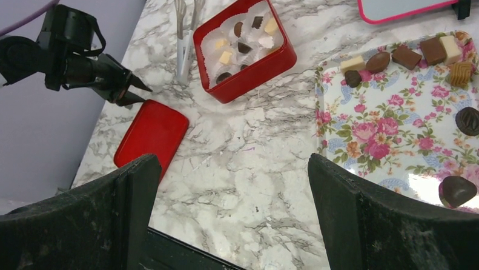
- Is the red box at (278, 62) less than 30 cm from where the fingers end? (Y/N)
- N
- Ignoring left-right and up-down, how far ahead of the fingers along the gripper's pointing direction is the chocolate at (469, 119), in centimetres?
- 12.9 cm
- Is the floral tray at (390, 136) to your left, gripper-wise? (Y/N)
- N
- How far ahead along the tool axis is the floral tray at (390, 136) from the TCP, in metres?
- 0.143 m
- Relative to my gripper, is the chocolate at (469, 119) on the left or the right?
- right
